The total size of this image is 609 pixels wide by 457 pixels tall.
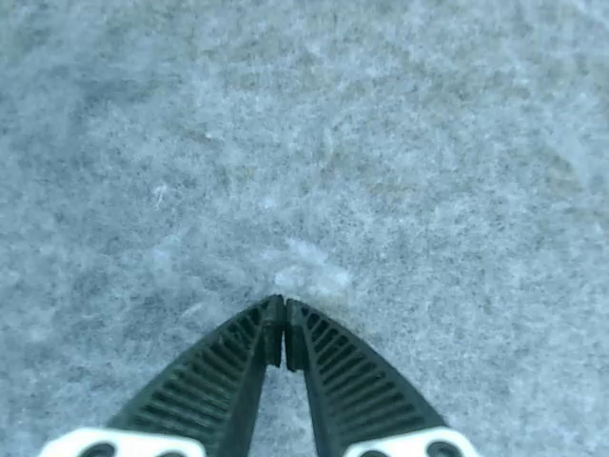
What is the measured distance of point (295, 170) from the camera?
0.144 meters

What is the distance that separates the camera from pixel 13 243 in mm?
144

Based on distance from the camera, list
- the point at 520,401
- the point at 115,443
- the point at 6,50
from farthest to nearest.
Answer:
the point at 6,50 → the point at 520,401 → the point at 115,443

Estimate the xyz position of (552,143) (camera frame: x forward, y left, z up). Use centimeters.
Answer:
(14.1, -7.8, 2.8)

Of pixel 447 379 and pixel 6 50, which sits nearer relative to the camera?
pixel 447 379

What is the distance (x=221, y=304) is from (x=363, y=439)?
74 mm

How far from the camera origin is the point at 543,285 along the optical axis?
0.135 meters

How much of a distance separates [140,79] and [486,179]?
0.403 feet

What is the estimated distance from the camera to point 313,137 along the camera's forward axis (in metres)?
0.145

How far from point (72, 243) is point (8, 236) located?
2.3cm

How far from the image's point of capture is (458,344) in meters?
0.134

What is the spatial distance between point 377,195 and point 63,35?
0.126m

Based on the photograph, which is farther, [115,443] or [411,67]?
[411,67]

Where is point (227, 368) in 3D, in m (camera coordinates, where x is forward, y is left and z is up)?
(0.095, 0.019, -0.031)

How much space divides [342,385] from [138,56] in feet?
0.427

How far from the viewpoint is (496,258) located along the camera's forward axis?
137 mm

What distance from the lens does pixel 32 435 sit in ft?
0.444

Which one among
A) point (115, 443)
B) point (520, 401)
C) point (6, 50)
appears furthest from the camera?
point (6, 50)

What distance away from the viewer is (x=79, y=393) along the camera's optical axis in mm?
137

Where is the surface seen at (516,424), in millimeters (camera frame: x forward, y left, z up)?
(130, -61, -59)

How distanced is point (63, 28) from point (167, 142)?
5.9cm

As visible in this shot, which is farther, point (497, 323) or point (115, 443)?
point (497, 323)

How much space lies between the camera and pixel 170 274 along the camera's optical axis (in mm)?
141
